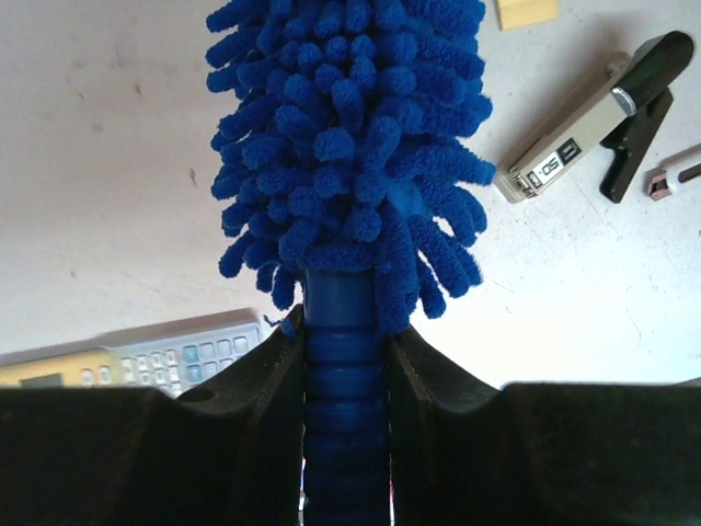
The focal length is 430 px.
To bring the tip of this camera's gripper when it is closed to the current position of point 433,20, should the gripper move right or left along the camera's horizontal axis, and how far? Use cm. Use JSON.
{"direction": "right", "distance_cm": 2.4}

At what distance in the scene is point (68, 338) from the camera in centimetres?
27.3

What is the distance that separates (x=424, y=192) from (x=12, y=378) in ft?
0.913

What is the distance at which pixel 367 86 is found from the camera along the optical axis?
110 millimetres

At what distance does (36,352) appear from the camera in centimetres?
27.0

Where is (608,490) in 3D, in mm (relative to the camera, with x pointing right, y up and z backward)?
(18, -16, -30)

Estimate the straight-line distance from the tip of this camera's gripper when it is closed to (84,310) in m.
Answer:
0.211

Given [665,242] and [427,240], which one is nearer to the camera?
[427,240]

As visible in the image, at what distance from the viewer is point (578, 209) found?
1.141 feet

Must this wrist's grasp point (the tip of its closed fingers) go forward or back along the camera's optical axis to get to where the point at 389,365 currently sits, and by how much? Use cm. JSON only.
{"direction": "back", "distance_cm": 3.7}

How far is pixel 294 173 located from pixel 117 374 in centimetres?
22.8

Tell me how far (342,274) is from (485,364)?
10.31 inches

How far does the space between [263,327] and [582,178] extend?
0.908 ft

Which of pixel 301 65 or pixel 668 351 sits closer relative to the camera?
pixel 301 65

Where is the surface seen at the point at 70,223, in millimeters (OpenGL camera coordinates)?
(-176, 25, -268)

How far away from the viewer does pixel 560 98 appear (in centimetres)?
33.6

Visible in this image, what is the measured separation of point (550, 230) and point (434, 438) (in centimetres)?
32.3

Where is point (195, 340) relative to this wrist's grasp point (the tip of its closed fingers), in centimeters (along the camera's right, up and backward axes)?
(-10.0, -3.3, -13.3)

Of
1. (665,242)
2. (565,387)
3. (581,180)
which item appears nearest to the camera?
(565,387)

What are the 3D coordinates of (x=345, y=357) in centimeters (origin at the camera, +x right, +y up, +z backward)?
(-0.1, -2.5, -11.5)

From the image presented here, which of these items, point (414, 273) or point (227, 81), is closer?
point (414, 273)

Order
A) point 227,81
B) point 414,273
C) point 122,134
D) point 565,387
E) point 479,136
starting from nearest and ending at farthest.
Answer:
point 565,387 → point 414,273 → point 227,81 → point 122,134 → point 479,136

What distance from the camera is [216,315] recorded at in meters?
0.292

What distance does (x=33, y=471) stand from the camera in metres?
0.030

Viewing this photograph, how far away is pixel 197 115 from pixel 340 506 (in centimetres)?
25.2

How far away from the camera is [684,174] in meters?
0.355

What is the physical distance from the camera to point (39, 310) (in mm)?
269
